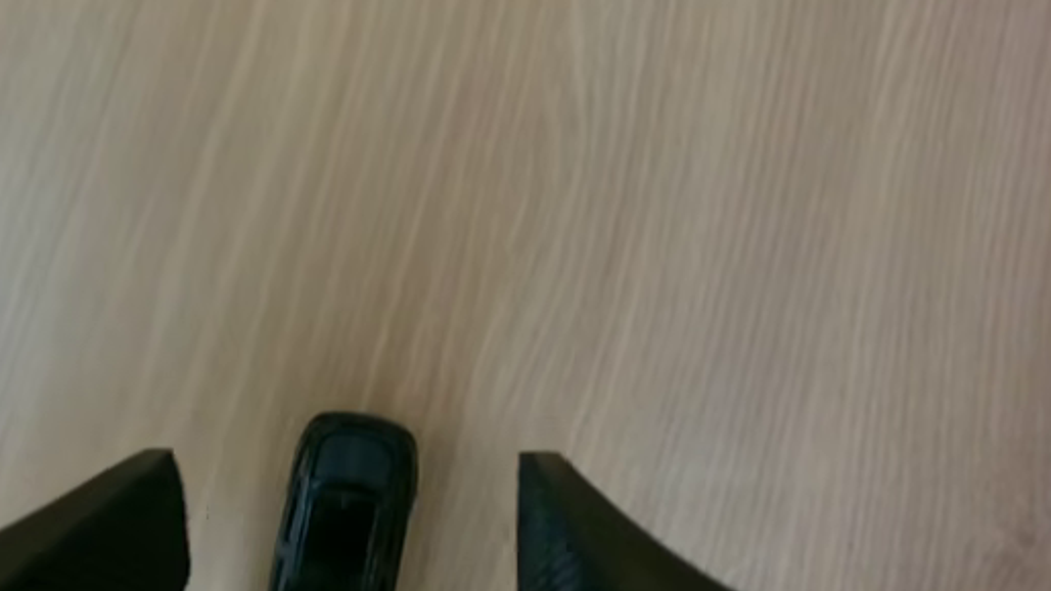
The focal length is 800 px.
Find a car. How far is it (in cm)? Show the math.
Location: (350, 493)
Opposite edges: (275, 557), (395, 582)
Apparent size = sqrt((395 - 275)^2 + (582 - 557)^2) = 123 px
Real size: about 2.6 cm
Depth = focal length * real size / apparent size = 800 * 2.6 / 123 = 16.9 cm
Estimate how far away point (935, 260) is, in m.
0.204
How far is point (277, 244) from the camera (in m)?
0.195
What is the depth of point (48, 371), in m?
0.188
